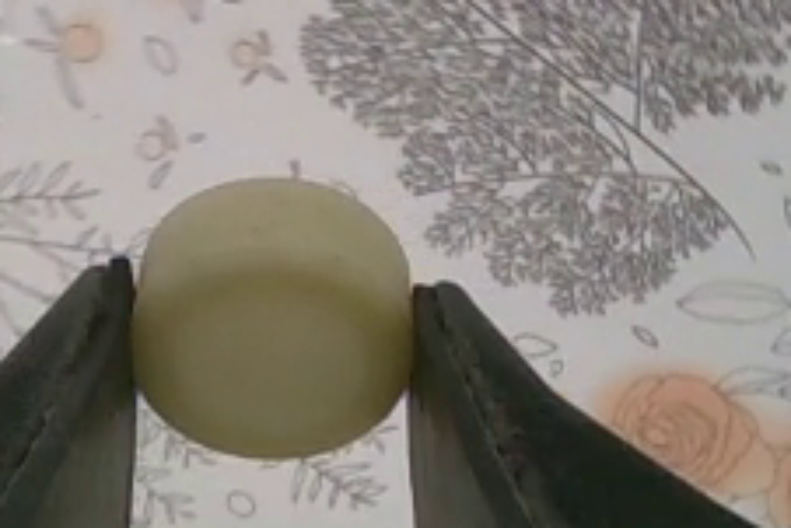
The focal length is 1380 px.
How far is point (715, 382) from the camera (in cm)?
27.6
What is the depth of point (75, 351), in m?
0.117
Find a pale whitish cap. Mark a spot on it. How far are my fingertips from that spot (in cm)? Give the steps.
Where the fingertips would meet: pixel (277, 304), depth ≈ 14.9 cm
Pale whitish cap: pixel (274, 326), depth ≈ 13.7 cm
Forward = object depth - fingertip depth = 13.7 - 14.9 = -1.2 cm
Right of the fingertips ≈ 0.0 cm
Down from the fingertips ≈ 0.1 cm
Straight-line distance = √(forward² + right² + down²) = √((-1.2)² + 0.0² + 0.1²) = 1.2 cm
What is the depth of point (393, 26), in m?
0.277
